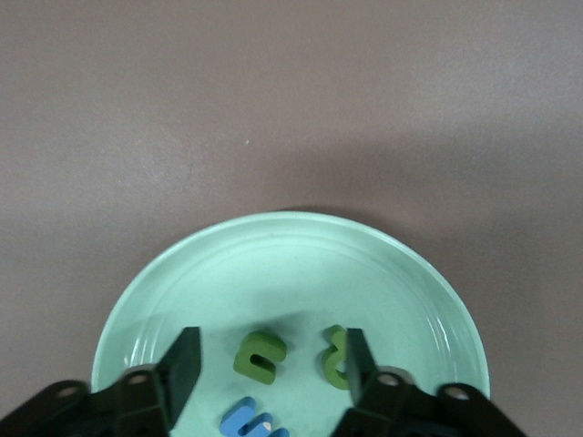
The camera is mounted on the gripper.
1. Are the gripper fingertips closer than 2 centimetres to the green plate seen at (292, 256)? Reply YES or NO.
NO
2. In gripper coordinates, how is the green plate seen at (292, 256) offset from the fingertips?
0.9 centimetres to the right, 4.3 centimetres up, 2.4 centimetres forward
